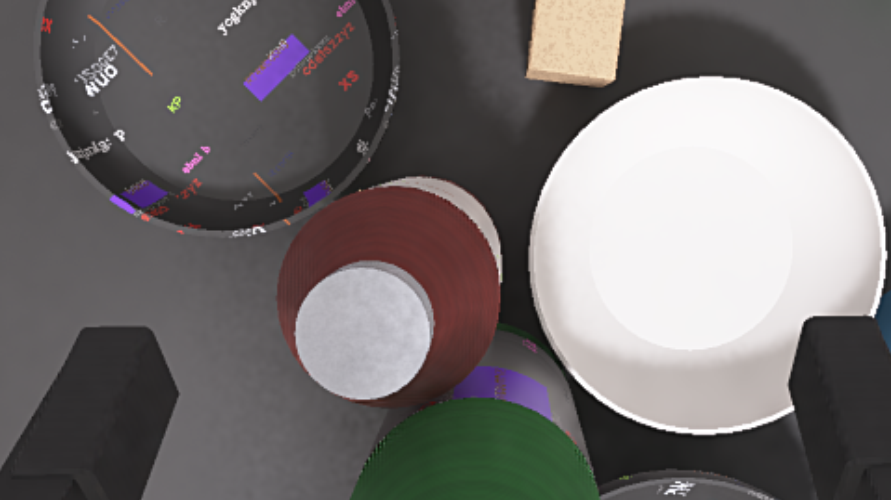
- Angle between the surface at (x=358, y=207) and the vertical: 29 deg
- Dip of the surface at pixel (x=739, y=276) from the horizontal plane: 0 deg
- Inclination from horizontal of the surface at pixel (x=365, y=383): 0 deg
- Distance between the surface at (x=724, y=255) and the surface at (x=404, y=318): 18.5 cm
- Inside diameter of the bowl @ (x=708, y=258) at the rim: 12.5 cm
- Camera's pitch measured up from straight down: 7 deg
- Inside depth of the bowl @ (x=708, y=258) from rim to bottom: 3.1 cm
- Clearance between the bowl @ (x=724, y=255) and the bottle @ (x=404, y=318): 1.0 cm
